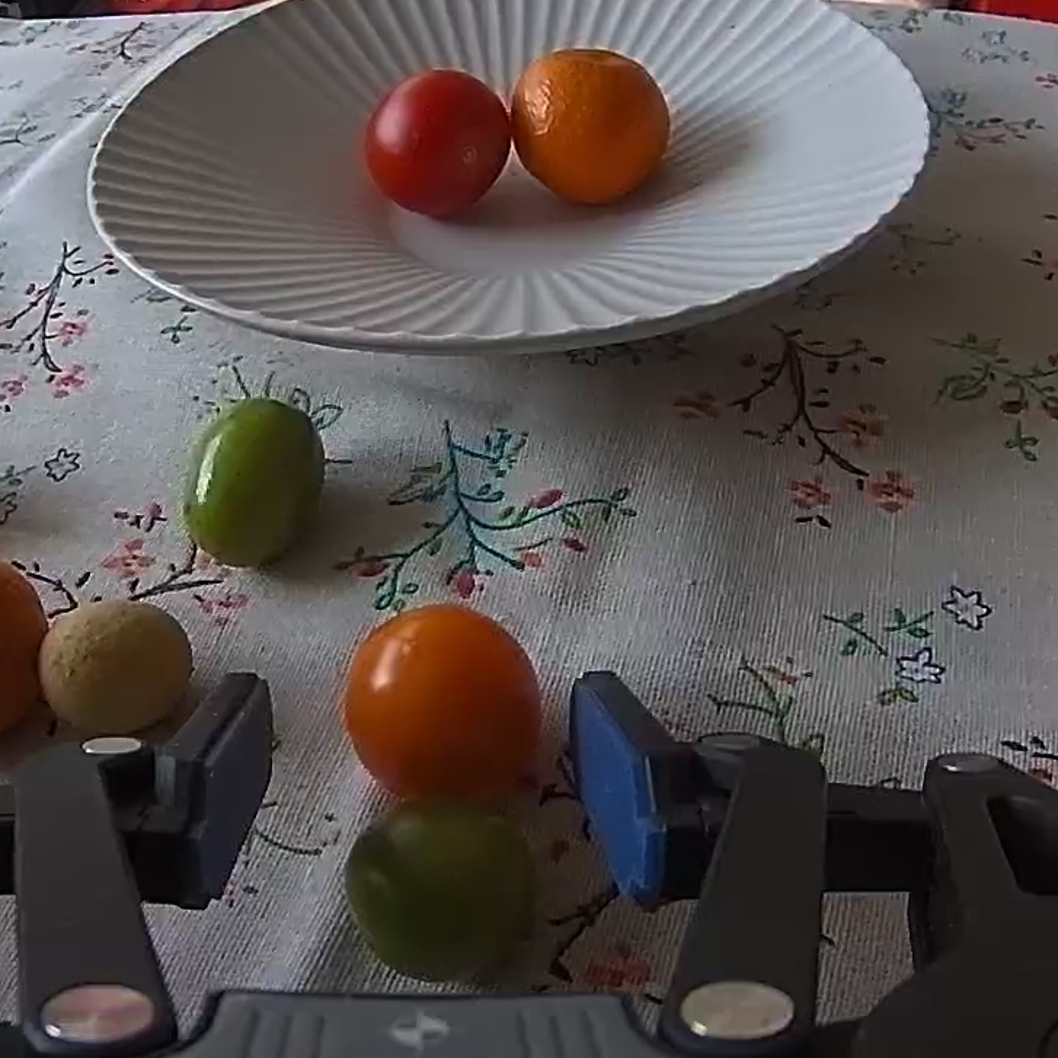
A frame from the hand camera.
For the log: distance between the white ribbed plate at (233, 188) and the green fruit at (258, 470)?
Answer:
9.8cm
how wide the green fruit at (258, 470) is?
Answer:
2.5cm
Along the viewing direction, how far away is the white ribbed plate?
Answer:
26.9cm
